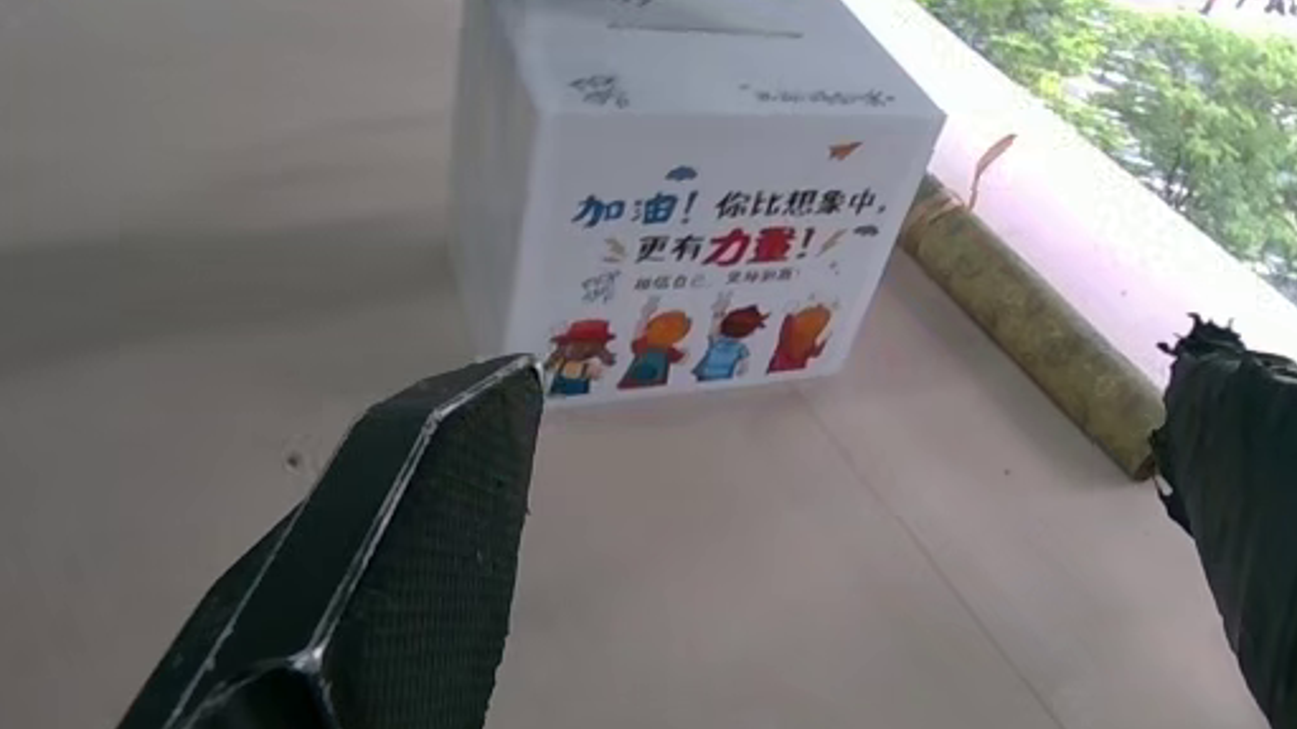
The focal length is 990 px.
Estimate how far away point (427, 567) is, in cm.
7.3
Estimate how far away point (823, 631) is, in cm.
39.3
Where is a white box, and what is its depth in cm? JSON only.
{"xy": [694, 146], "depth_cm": 40.7}
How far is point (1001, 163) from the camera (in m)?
0.721
